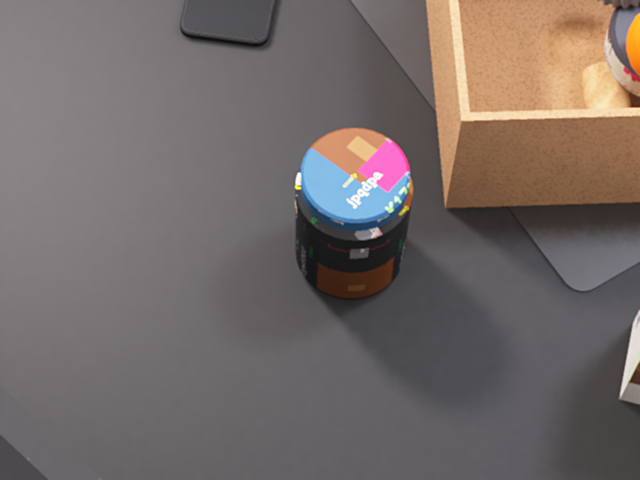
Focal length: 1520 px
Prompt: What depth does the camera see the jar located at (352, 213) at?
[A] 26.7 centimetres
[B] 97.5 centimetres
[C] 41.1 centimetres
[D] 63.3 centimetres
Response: B

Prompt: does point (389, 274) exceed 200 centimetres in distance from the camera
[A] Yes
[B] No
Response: B

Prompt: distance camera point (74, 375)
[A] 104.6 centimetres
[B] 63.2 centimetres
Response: A

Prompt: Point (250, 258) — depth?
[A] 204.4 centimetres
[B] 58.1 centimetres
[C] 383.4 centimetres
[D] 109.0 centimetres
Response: D

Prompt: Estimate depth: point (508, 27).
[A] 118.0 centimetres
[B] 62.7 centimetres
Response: A

